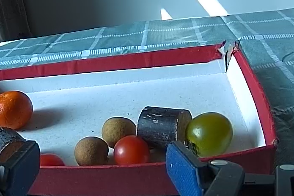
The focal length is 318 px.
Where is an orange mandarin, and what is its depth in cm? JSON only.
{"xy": [11, 110], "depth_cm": 30.2}
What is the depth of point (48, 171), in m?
0.198
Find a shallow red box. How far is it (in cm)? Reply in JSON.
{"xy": [149, 181], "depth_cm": 18.8}
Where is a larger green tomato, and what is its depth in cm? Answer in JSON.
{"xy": [209, 133], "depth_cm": 21.1}
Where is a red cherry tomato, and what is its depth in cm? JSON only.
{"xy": [131, 150], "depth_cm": 22.1}
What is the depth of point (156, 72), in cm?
35.9
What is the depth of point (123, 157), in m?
0.221
